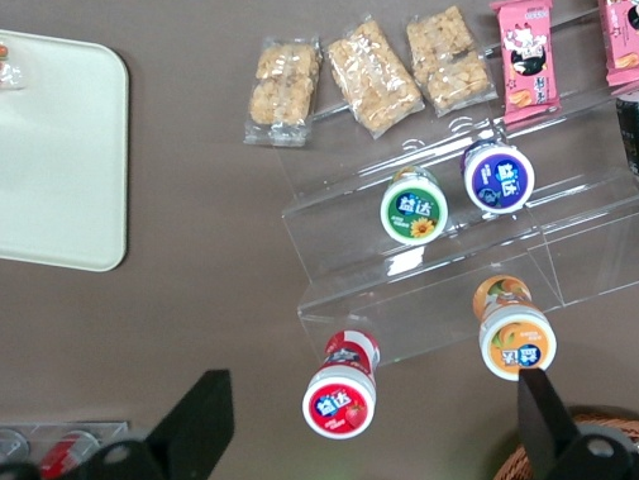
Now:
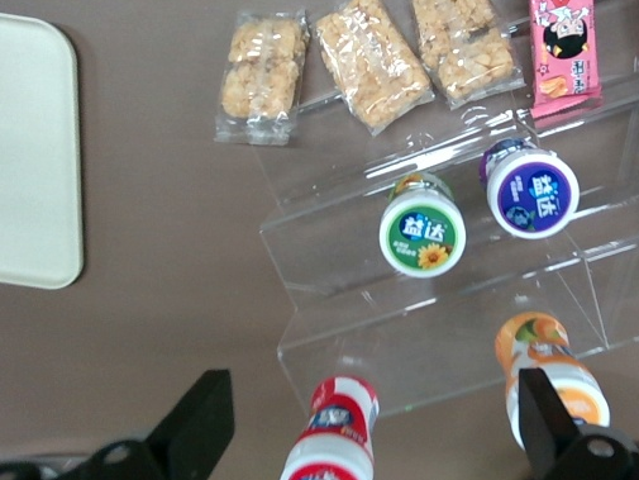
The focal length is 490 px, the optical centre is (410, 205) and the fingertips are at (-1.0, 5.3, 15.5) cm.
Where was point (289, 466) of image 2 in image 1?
[310, 388]
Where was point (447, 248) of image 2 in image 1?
[433, 221]
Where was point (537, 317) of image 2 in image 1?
[505, 278]
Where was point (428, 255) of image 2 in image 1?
[418, 226]
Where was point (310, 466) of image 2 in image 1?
[327, 387]
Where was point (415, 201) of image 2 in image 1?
[408, 184]
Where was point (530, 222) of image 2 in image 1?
[497, 200]
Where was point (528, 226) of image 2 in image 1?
[495, 203]
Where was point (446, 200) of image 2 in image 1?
[432, 185]
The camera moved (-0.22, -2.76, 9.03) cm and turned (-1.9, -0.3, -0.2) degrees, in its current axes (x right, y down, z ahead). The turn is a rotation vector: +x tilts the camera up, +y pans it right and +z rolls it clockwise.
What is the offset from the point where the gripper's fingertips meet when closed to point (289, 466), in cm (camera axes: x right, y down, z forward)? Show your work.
Match in image 1: (310, 388)
Lens distortion: small
Without the rotation = (310, 388) rotated by (1.9, 0.3, 0.2) degrees = (313, 369)
Disparity in y = 369 − 466 = -97 px
Pixels from centre = 369 − 205 = 164 px
Depth = (focal length × move down − pixels from centre × move ahead) / disparity = (490 × (-2.76) − 164 × 9.03) / (-97) = (-1352.4 − 1480.92) / (-97) = -2833.32 / (-97) = 29.2 cm
Right of the camera ≈ -7.3 cm
Down from the camera ≈ 15.7 cm
From the fingertips = (right, down, depth) − fingertips = (-7.3, 15.7, 29.2) − (-1.0, 5.3, 15.5) = (-6.3, 10.4, 13.7) cm
Between the fingers? no
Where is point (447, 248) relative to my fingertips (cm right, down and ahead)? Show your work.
Match in image 1: (433, 221)
Lens distortion: small
Without the rotation = (433, 221) rotated by (1.9, 0.3, 0.2) degrees = (436, 205)
Disparity in y = 205 − 248 = -43 px
Pixels from centre = 205 − 205 = 0 px
Depth = (focal length × move down − pixels from centre × move ahead) / disparity = (490 × (-2.76) − 0 × 9.03) / (-43) = (-1352.4 − 0) / (-43) = -1352.4 / (-43) = 31.5 cm
Right of the camera = (x − centre x) × depth / focal length = (447 − 410) × 31.5 / 490 = 2.4 cm
Down from the camera = (y − centre y) × depth / focal length = (248 − 205) × 31.5 / 490 = 2.8 cm
From the fingertips = (right, down, depth) − fingertips = (2.4, 2.8, 31.5) − (-1.0, 5.3, 15.5) = (3.4, -2.5, 16.0) cm
Between the fingers? no
